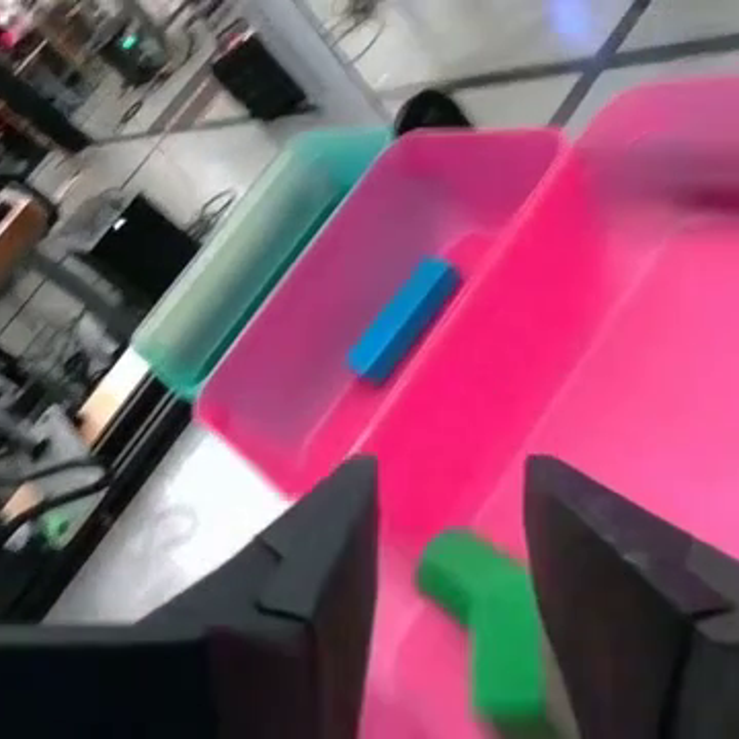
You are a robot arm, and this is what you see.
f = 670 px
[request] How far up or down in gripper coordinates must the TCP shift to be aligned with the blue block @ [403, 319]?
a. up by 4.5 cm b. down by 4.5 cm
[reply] b. down by 4.5 cm
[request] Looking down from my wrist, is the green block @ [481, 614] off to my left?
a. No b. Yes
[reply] a. No
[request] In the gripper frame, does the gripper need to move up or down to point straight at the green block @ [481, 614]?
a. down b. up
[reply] a. down
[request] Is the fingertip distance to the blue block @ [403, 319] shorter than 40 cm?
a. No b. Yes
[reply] b. Yes
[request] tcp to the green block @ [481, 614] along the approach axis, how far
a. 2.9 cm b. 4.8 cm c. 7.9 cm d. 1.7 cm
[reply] c. 7.9 cm
